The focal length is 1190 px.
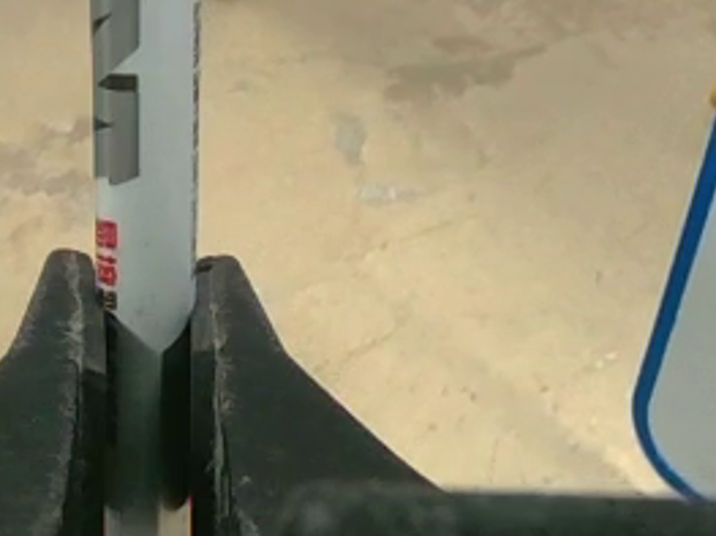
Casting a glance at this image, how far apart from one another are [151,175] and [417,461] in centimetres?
32.6

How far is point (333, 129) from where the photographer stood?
541 millimetres

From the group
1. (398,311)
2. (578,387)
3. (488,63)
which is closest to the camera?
(578,387)

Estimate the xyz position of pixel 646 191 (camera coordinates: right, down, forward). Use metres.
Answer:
(0.109, -0.031, 0.481)

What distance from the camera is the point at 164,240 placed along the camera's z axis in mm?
114

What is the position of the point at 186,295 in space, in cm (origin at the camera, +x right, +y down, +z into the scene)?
(-1.8, 0.3, 11.9)

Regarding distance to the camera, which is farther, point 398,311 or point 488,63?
point 488,63

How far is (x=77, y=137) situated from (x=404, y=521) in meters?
0.558

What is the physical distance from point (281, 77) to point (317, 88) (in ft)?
0.072

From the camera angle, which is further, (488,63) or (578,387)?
(488,63)

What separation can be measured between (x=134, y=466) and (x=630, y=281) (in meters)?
0.351

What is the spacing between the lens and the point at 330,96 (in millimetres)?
556

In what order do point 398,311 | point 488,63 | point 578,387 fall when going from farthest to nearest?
point 488,63 > point 398,311 > point 578,387

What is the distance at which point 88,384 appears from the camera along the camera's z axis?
10.4 centimetres

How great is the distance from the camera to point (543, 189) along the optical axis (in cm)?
49.3

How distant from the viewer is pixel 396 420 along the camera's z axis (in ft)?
1.429

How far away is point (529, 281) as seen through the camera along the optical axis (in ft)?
1.524

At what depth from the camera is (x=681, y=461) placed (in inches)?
14.63

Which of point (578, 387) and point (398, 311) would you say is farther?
point (398, 311)

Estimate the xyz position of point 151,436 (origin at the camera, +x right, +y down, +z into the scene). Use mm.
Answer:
(-22, 18, 126)

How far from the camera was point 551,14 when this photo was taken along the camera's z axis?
0.561 meters

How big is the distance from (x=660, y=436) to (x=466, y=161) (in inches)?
6.68

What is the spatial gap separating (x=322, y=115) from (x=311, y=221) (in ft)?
0.217
